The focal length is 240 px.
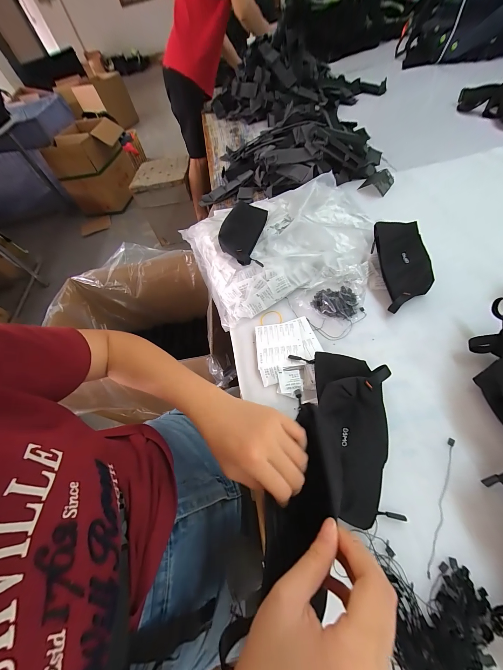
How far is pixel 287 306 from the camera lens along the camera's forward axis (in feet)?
1.734

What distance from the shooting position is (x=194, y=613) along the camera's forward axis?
0.831 feet

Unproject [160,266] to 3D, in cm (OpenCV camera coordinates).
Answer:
(-37.2, -28.0, 96.9)

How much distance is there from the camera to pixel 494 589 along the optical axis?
271mm

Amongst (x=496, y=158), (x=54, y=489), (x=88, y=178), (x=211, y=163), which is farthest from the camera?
(x=88, y=178)

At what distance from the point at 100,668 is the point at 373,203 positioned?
38.36 inches

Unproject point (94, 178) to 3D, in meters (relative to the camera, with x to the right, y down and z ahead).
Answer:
(-1.422, -1.425, 2.159)

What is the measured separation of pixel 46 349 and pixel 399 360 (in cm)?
52.2

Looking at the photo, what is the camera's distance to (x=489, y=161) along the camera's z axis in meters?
0.735

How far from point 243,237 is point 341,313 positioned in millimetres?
278

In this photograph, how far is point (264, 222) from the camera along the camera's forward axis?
2.006 ft

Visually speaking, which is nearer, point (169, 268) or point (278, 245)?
point (278, 245)

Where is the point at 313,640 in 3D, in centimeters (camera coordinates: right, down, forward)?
(3.7, 17.9, 14.0)

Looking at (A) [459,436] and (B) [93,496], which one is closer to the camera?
(B) [93,496]

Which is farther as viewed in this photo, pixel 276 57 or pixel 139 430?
pixel 276 57

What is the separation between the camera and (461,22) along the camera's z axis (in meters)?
1.213

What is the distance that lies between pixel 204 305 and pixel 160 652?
3.252 feet

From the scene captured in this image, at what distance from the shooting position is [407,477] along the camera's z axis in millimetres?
339

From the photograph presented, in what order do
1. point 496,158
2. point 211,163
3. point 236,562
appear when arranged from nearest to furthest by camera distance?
point 236,562 < point 496,158 < point 211,163

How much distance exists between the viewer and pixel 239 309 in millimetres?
522

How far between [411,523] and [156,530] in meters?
0.320

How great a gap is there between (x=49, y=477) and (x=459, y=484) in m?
0.479

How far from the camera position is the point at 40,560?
16.9 centimetres
